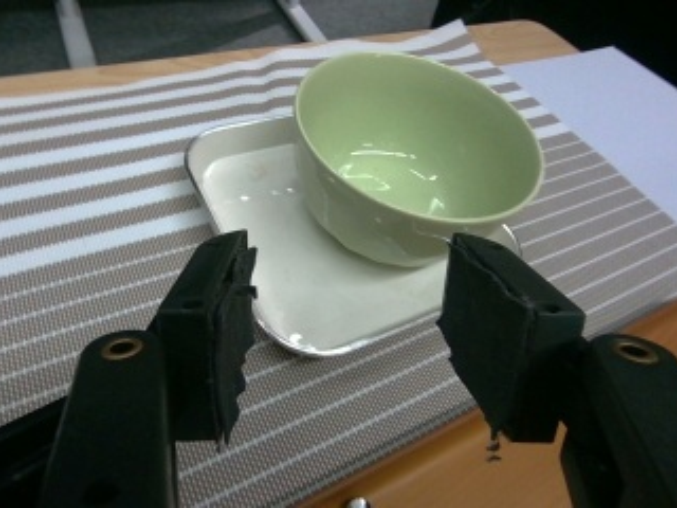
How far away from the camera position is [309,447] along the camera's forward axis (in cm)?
18.4

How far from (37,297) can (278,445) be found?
0.125 m

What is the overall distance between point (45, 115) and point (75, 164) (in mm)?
52

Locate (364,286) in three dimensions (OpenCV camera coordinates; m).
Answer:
(0.013, 0.017, 0.235)

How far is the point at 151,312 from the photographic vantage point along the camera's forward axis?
0.668ft

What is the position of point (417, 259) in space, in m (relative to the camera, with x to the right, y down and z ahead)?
(0.037, 0.003, 0.220)

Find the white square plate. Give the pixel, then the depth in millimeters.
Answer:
(293, 286), 226 millimeters

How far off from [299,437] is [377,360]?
0.051 metres

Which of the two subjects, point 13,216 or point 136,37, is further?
point 136,37

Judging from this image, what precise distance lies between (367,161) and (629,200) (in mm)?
195

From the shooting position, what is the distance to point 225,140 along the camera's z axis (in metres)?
0.264

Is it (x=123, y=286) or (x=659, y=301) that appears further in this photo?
(x=659, y=301)

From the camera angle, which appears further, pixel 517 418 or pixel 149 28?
pixel 149 28

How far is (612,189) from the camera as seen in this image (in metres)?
0.335

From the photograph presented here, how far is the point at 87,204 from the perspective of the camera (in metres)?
0.232

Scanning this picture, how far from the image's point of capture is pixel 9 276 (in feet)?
0.651

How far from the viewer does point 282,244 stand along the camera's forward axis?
0.789ft

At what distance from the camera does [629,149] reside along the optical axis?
14.71 inches
